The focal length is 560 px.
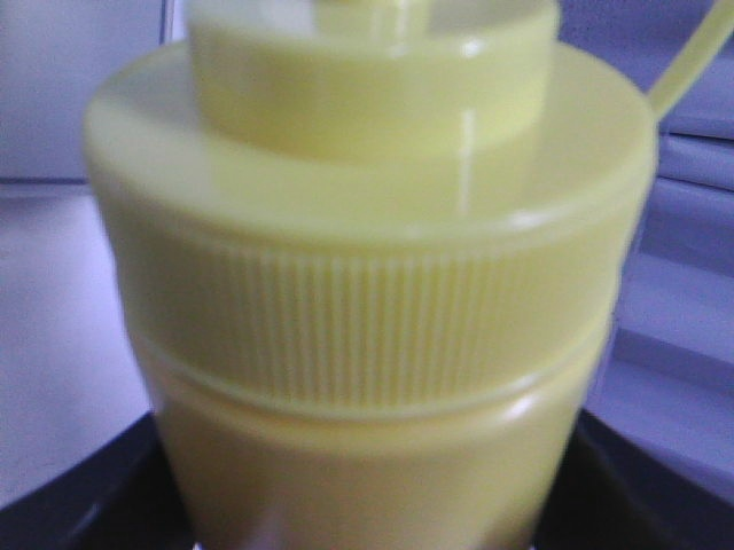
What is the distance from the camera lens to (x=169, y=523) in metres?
0.07

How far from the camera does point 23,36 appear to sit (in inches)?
5.54

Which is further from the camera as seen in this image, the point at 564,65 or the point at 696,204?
the point at 696,204

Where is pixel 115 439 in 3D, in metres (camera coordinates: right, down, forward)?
(-0.031, 0.022, 0.071)

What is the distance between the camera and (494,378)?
0.06 meters

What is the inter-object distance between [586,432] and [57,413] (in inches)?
8.12

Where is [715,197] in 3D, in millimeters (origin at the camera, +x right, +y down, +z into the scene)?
(481, -88, 781)

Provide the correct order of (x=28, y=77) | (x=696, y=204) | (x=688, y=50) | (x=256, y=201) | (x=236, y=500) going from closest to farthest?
(x=256, y=201)
(x=236, y=500)
(x=688, y=50)
(x=28, y=77)
(x=696, y=204)

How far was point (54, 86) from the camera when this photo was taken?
0.15 metres

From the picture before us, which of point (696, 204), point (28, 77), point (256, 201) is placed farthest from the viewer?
point (696, 204)

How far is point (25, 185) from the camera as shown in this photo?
0.15 meters

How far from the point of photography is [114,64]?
0.531ft

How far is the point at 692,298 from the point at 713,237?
0.09 metres

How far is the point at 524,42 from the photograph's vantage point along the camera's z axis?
61 millimetres

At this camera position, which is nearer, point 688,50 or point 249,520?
point 249,520

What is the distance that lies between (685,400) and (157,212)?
97.5cm

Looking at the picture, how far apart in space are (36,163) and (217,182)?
0.12 meters

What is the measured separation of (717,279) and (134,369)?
854 millimetres

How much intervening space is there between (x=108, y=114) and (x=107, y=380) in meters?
0.20

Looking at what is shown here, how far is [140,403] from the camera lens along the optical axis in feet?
0.81

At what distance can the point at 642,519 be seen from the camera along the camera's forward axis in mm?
62

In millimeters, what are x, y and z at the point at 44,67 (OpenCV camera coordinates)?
(-82, -50, 147)
